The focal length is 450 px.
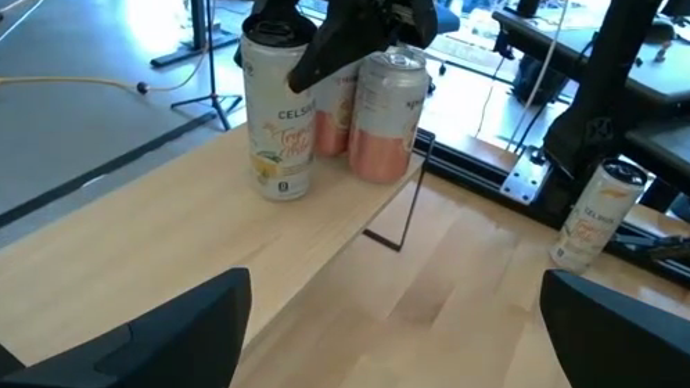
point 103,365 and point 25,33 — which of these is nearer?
point 103,365

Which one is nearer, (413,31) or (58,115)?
(413,31)

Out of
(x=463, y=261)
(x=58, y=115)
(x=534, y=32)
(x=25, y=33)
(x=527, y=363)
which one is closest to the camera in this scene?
(x=527, y=363)

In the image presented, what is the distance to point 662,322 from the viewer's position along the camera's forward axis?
7.3cm

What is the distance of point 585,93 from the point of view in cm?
57.5

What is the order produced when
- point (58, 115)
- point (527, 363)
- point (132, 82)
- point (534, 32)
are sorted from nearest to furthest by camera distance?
point (527, 363), point (534, 32), point (58, 115), point (132, 82)

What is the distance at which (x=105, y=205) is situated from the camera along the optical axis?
0.382 metres

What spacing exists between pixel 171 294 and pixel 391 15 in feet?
0.830

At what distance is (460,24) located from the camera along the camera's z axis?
10.617 ft

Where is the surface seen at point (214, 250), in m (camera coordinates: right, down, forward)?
(-0.105, 0.045, 0.361)

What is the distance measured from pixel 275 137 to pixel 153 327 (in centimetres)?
30.6

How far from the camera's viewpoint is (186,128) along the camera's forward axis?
2302mm

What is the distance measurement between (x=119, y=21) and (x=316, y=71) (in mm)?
3506

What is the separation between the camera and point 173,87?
2.614 m

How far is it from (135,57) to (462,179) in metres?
2.708

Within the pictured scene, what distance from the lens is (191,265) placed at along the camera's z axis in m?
0.345

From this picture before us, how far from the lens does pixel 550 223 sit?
681 millimetres

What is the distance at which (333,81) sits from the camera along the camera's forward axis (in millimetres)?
427

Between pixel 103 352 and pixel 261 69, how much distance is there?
29.5 cm

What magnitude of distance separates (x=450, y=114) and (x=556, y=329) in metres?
2.832

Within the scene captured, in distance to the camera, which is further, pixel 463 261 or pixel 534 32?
pixel 534 32

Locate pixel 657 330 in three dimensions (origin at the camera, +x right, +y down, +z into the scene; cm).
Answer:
(5.0, 2.2, 7.0)

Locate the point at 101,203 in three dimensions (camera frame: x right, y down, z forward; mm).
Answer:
(-207, 8, 384)
